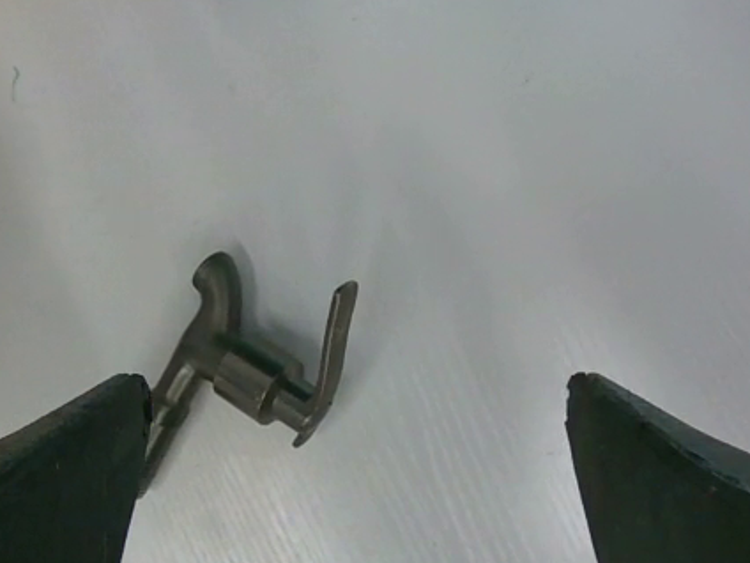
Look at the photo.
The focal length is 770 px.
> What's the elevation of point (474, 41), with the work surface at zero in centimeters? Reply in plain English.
It's 0.0 centimetres up.
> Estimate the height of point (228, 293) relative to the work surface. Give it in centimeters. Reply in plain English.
It's 1.6 centimetres up.
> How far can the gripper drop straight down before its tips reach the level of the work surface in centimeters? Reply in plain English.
The tips are 17.1 centimetres up.
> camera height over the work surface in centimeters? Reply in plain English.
It's 32.0 centimetres up.
